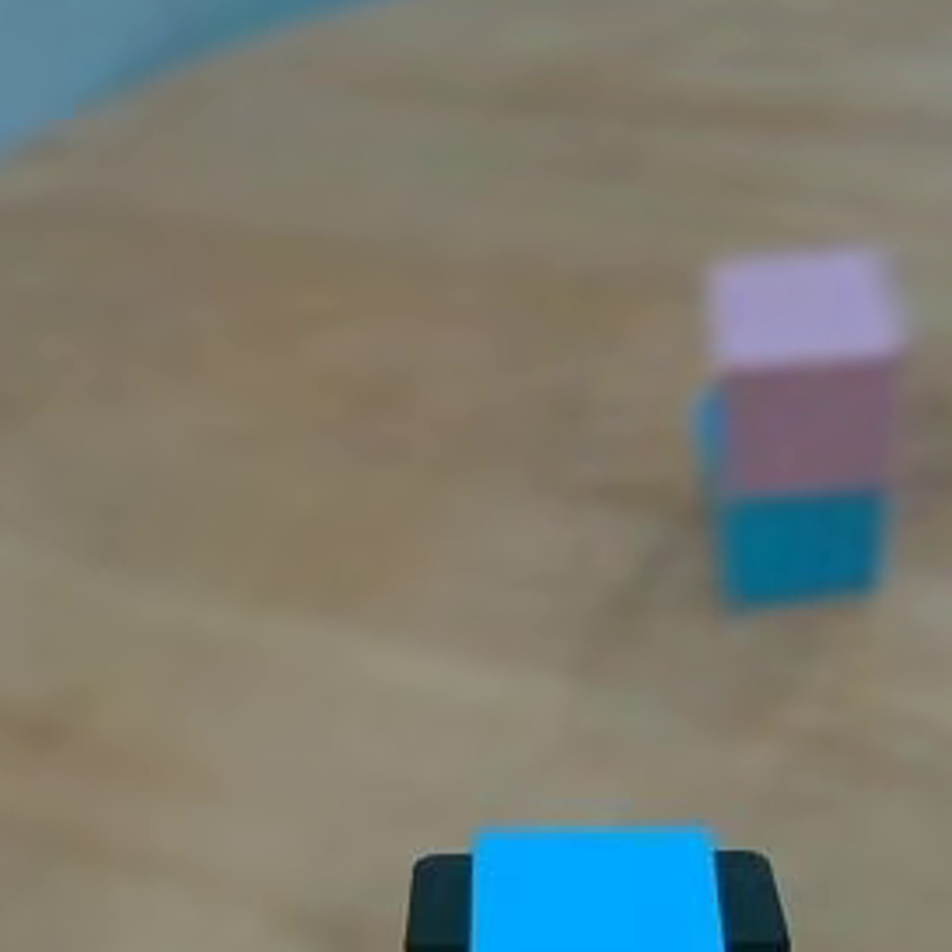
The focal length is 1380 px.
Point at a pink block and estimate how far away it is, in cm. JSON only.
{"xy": [806, 327], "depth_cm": 22.7}
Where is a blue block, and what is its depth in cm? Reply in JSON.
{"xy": [596, 939], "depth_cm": 15.6}
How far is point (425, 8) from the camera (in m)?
0.482
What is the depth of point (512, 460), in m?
0.305
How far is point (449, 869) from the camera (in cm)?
16.8
